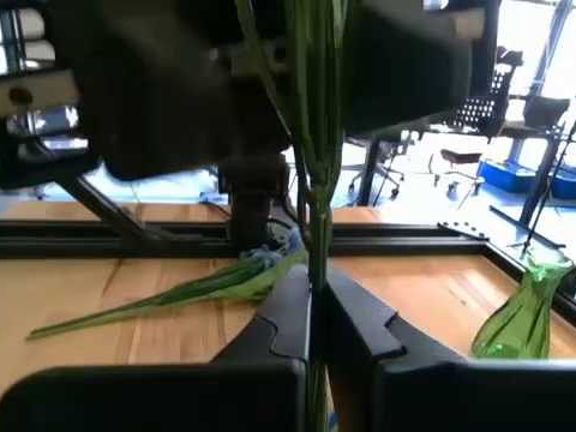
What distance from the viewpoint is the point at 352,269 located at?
0.53 m

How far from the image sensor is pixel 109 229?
51.3cm

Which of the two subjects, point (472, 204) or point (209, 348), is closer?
point (209, 348)

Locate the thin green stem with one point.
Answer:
(318, 246)

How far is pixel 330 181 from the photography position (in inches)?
3.90

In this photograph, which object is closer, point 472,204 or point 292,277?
point 292,277

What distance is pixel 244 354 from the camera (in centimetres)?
6.0

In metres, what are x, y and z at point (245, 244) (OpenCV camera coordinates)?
(-0.056, 0.037, 0.516)

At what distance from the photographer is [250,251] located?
508 mm

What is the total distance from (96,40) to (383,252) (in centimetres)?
51.7

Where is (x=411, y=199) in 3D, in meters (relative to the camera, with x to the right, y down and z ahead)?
(1.068, -0.140, 3.394)

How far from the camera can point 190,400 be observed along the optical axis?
35 millimetres

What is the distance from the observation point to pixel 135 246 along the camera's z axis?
0.49 metres

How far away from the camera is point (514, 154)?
12.421 feet

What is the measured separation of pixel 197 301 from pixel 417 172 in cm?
348.5

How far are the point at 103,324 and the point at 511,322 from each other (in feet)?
1.27

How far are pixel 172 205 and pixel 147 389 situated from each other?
631 millimetres

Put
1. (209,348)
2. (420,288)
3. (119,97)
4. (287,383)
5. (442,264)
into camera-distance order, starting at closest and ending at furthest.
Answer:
(287,383) → (119,97) → (209,348) → (420,288) → (442,264)
